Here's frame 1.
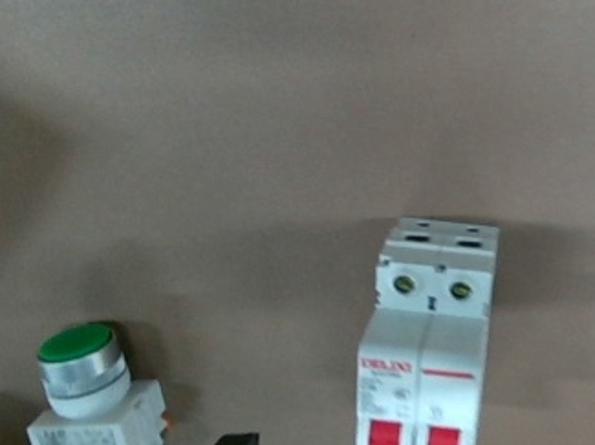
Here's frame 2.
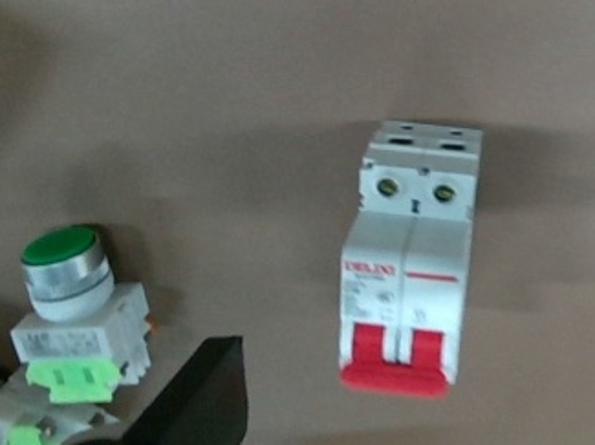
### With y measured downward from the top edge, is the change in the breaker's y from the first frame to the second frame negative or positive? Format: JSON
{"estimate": "negative"}

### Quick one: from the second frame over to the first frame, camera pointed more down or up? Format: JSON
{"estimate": "up"}

